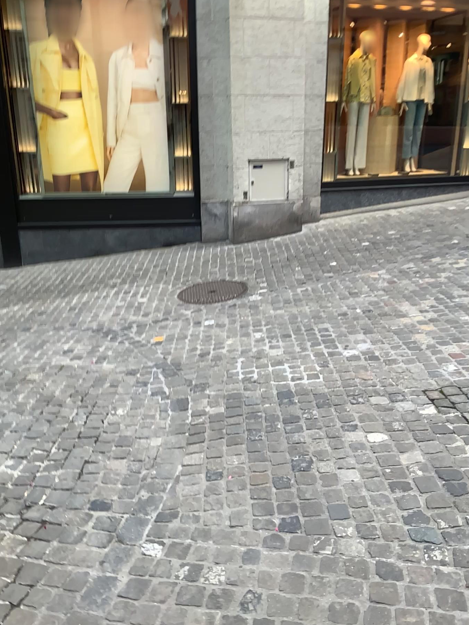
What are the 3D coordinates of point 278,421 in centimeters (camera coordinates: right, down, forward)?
(23, 59, 300)

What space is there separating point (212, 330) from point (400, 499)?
8.00 feet

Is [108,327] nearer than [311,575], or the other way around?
[311,575]

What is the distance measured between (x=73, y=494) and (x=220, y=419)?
0.91 metres

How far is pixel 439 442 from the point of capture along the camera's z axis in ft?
8.72

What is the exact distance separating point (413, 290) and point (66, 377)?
9.80ft

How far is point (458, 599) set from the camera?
1.83 meters

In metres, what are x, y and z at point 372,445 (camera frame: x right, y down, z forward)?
(0.66, 0.64, 2.68)

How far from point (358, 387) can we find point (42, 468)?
5.82 feet

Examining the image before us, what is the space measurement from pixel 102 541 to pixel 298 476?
87 cm

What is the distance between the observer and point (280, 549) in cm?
209

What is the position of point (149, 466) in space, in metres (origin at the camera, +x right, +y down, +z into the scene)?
(-0.41, 0.74, 2.68)

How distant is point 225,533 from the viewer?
2.19 meters

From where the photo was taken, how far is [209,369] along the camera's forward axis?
3.76 m

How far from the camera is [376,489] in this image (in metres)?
2.36

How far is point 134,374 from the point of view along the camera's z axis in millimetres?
3757

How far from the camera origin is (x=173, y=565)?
205 cm

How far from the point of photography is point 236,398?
131 inches

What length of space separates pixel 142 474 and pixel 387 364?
1.72 meters
